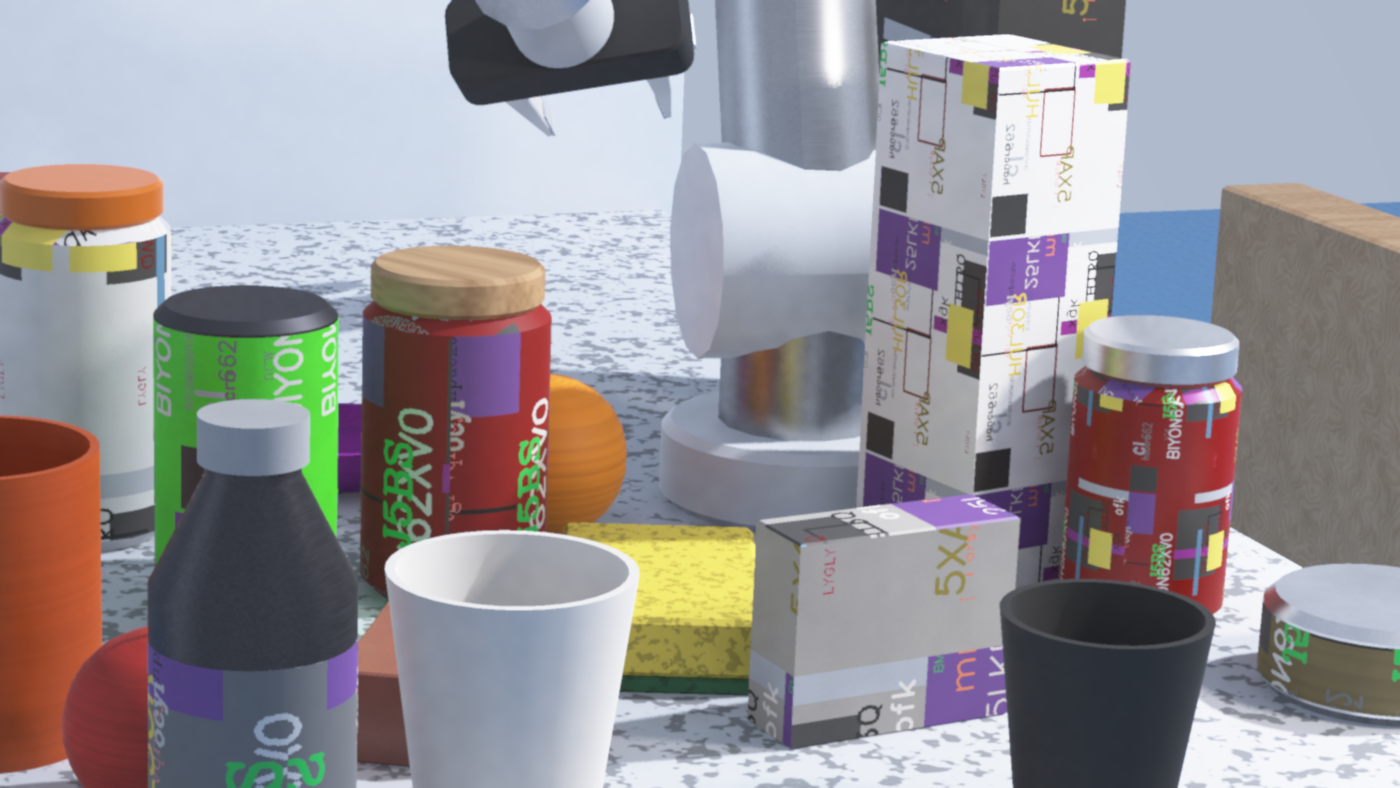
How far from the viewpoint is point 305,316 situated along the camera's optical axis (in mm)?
1056

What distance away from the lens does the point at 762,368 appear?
1.244m

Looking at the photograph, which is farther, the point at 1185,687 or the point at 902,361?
the point at 902,361

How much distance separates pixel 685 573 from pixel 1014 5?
0.320m

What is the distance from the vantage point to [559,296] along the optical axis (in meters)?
1.647

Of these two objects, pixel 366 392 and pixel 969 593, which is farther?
pixel 366 392

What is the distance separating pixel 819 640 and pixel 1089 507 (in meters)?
0.175

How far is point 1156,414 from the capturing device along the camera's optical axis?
1.107 m

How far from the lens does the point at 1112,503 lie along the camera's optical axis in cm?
112.1

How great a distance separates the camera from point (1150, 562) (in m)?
1.121

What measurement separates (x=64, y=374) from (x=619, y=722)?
11.11 inches

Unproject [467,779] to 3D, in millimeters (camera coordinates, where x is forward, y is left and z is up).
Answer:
(886, 69, -115)

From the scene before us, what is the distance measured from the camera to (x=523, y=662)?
870 mm

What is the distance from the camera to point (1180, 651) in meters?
0.893

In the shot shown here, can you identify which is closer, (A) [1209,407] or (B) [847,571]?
(B) [847,571]

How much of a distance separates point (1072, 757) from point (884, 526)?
5.21 inches

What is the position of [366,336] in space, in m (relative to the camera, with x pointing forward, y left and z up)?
(1.115, 0.125, 0.022)
